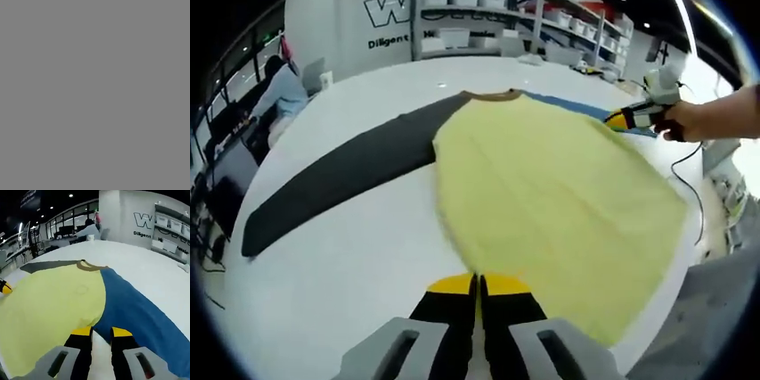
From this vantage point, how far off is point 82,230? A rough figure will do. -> About 1797 millimeters
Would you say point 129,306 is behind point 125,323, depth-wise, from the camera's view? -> Yes
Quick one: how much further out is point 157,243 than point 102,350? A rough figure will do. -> About 1178 millimeters
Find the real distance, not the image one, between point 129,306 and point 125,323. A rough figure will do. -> About 41 millimeters
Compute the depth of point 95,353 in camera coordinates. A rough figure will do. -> About 93 millimeters
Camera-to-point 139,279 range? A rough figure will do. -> About 242 millimeters
